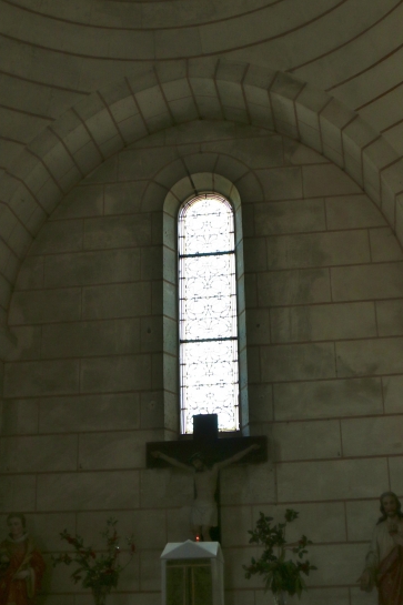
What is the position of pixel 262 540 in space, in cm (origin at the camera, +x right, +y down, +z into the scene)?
(55, 215, 921)

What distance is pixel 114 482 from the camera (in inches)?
393

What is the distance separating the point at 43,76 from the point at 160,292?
8.20 ft

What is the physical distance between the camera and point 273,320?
33.6 ft

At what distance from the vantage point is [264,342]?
10171 mm

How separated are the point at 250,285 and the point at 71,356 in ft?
6.53

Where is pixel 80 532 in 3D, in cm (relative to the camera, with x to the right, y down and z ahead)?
(-118, 223, 987)

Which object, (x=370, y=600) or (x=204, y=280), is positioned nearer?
(x=370, y=600)

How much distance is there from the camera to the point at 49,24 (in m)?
10.0

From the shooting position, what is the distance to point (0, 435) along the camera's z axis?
10349mm

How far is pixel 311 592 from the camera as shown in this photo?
364 inches

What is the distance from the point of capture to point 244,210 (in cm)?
1073

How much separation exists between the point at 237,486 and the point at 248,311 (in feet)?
5.80

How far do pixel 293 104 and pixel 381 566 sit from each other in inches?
175

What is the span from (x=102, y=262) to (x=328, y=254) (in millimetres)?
2394

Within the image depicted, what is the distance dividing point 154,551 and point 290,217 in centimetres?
364

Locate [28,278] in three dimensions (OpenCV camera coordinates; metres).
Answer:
(-1.87, -0.26, 10.88)

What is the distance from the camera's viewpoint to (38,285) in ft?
35.5

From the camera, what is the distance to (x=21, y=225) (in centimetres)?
1058
